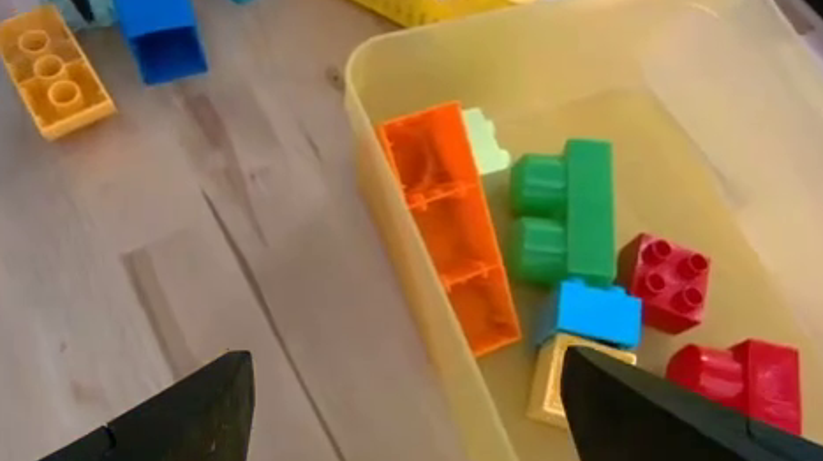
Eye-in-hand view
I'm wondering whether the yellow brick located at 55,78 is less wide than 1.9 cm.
no
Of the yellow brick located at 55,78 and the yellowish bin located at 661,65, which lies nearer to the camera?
the yellow brick
